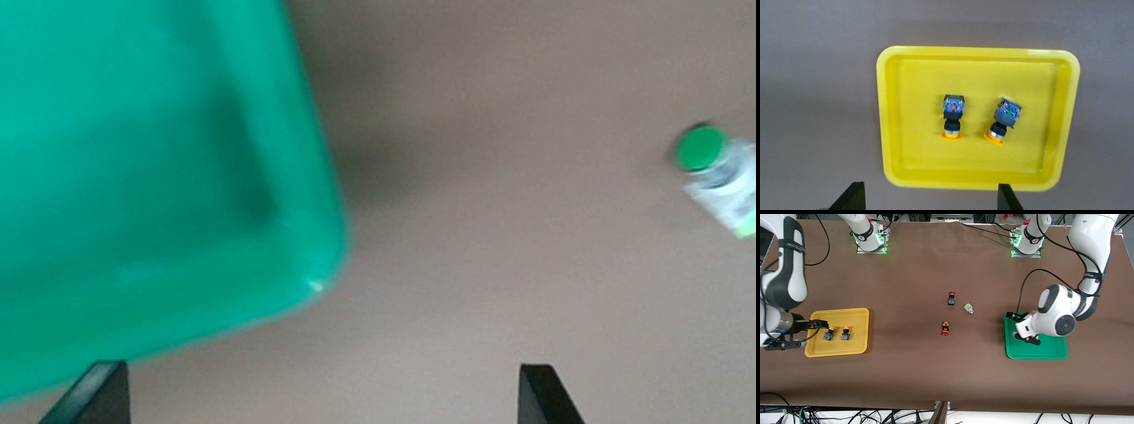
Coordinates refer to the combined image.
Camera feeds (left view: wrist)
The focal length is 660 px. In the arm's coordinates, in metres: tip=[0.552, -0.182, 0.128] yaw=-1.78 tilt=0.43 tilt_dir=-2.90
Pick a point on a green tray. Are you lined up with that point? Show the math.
Green tray: pixel (74, 52)
Where the gripper would land: (285, 165)
Gap right in the image ≈ -0.076 m
Gap up in the image ≈ 0.044 m
Image right, in the arm's axes = (cos(yaw), sin(yaw)) = (cos(-1.78), sin(-1.78)) = (-0.208, -0.978)
Image up, in the arm's axes = (-sin(yaw), cos(yaw)) = (0.978, -0.208)
Move = gap right × image right + gap up × image up = -0.076 × (-0.208, -0.978) + 0.044 × (0.978, -0.208) = (0.059, 0.065) m
Target = tip + move = (0.552, -0.182) + (0.059, 0.065) = (0.611, -0.117) m
Length of the move = √(0.059² + 0.065²) = 0.088 m
Lined up (within 0.02 m)? 0.088 ≥ 0.02, so no
